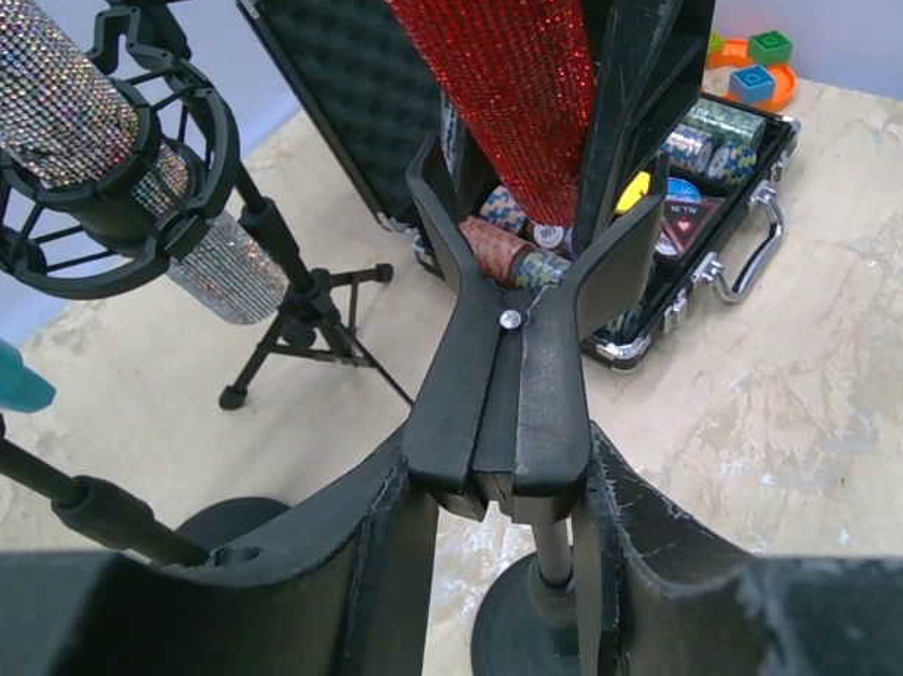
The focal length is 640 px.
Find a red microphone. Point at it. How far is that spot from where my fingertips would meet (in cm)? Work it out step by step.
Where the fingertips would meet: at (505, 432), depth ≈ 14.8 cm
Red microphone: at (489, 19), depth ≈ 12.9 cm
Ahead = object depth − fingertip depth = 12.9 − 14.8 = -1.9 cm
Right of the fingertips ≈ -0.2 cm
Down from the fingertips ≈ -8.7 cm
Distance = √(ahead² + right² + down²) = √((-1.9)² + (-0.2)² + (-8.7)²) = 8.9 cm
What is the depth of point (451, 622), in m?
0.369
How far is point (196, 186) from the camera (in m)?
0.245
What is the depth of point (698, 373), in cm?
45.7
